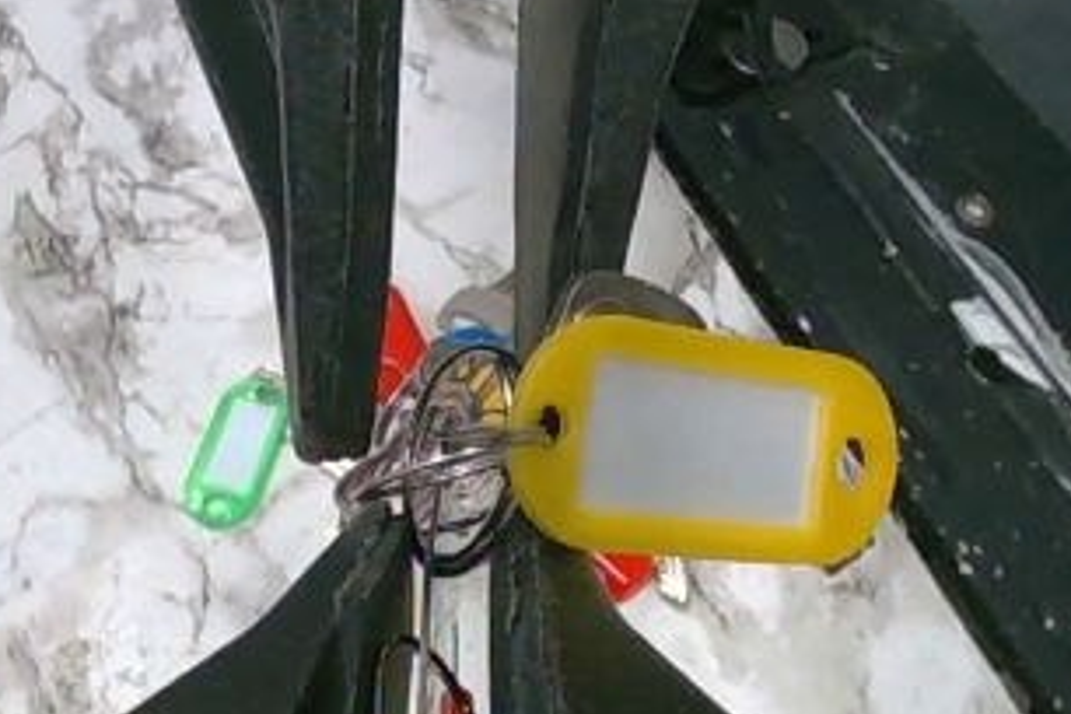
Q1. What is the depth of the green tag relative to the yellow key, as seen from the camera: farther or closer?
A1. farther

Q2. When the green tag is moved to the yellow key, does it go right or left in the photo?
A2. right

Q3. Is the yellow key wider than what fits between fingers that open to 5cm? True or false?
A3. False.

